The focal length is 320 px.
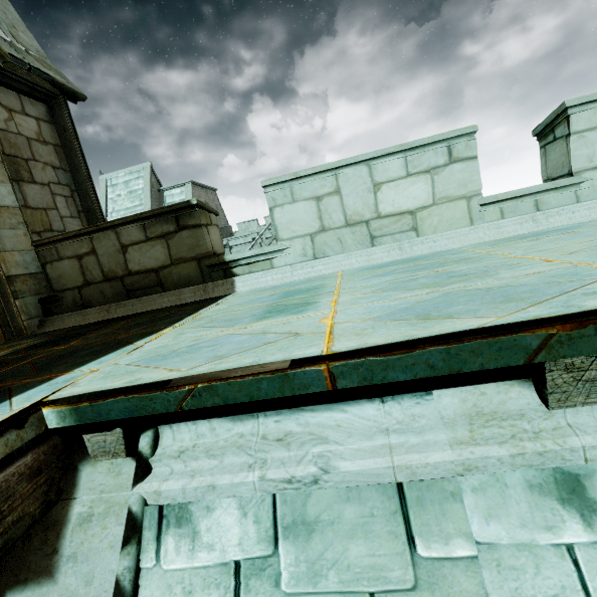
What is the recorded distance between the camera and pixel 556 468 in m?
1.05

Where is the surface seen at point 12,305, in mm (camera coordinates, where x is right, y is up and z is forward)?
(-3983, -91, 4587)

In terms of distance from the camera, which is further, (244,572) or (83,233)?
(83,233)

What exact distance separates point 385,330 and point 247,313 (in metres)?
1.34

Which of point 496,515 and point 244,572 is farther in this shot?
point 244,572

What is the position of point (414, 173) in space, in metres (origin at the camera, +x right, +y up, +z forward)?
(1.36, 1.47, 3.74)

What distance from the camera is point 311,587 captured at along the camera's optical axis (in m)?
1.09

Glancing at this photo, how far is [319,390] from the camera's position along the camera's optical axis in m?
1.21

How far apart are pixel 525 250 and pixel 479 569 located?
217 centimetres

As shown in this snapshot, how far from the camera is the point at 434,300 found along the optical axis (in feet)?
5.21

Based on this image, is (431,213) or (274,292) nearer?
(274,292)

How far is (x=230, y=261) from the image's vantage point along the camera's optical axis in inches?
169

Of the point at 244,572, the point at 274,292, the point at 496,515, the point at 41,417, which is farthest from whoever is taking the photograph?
the point at 274,292

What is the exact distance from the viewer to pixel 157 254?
4417 mm

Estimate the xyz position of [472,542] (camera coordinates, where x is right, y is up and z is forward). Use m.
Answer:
(0.57, -0.79, 1.02)

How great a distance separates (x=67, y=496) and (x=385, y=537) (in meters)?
1.34

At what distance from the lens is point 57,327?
4.60 meters

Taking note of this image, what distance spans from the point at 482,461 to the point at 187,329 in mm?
1928

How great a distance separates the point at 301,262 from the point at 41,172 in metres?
5.39

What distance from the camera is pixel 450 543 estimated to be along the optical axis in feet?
3.40

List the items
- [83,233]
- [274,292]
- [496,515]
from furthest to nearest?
[83,233], [274,292], [496,515]

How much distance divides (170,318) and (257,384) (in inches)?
84.2

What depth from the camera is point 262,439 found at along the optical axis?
1360 millimetres
